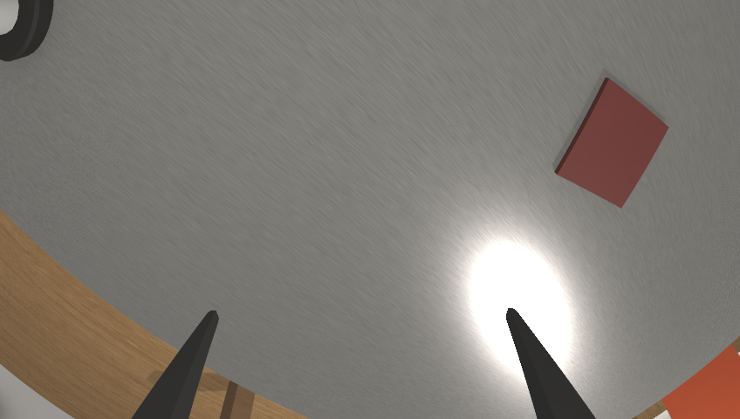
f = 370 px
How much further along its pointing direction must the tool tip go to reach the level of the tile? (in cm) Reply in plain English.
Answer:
Only counting the approach direction, the tile is forward of the fingertip plane by 15.9 cm.
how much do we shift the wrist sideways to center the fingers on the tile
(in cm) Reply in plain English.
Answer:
The TCP must translate sideways to align with the tile, by 20.2 cm right.
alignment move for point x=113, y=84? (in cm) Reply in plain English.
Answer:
Lining the jaws up with point x=113, y=84 requires a translation of 18.9 cm left and 5.7 cm up.
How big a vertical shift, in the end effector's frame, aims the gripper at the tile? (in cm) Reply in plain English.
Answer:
On the wrist cam picture, the tile is away from where the fingers aim, vertically, by 0.5 cm up.
